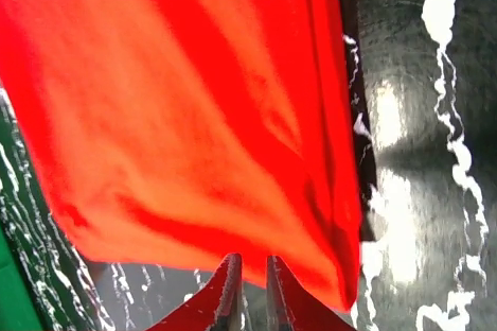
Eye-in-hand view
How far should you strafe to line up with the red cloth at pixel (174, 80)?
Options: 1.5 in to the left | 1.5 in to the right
1.5 in to the left
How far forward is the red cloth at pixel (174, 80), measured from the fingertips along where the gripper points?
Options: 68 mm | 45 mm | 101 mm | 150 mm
101 mm
